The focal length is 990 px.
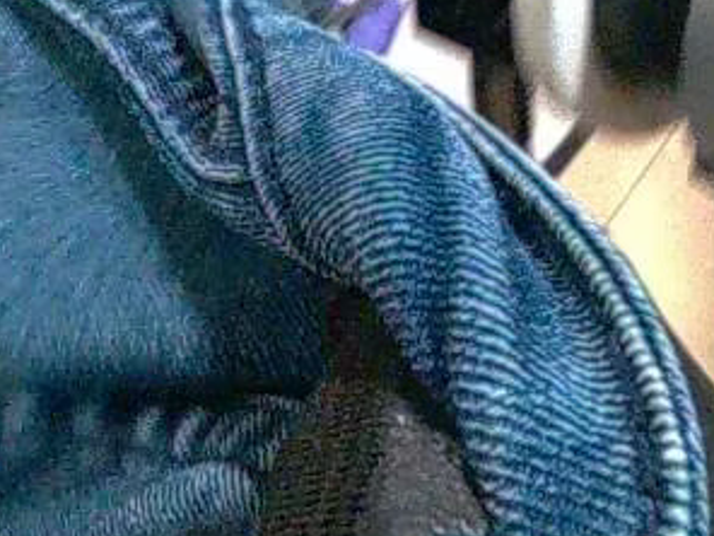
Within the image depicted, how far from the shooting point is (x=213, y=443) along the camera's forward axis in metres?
0.101

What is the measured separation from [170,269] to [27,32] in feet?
0.108

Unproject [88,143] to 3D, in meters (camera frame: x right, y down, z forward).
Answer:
(-0.030, -0.014, 0.108)

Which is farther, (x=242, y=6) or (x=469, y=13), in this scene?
(x=469, y=13)

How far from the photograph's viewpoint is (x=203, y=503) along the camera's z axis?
0.097m

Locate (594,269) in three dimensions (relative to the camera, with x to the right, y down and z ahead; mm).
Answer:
(17, 0, 69)

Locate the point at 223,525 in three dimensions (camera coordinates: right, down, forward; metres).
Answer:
(-0.013, 0.025, 0.098)

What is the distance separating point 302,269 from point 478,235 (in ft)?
0.093

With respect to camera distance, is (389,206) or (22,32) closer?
(389,206)

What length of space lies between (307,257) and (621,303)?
2.8 cm

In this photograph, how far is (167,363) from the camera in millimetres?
101

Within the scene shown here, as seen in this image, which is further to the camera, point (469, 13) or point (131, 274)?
point (469, 13)

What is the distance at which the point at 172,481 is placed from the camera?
100mm

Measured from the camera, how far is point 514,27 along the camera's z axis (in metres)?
0.160

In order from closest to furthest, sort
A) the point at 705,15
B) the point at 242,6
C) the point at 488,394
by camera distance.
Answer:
the point at 488,394
the point at 242,6
the point at 705,15

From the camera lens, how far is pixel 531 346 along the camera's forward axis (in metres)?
0.066

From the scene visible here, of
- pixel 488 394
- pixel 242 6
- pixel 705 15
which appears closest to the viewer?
pixel 488 394

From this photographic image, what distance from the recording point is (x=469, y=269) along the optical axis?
0.068 m

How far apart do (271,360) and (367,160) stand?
3.2 centimetres

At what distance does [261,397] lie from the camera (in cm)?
10.1

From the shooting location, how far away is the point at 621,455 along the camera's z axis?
6.3 cm

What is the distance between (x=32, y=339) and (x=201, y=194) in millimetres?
23
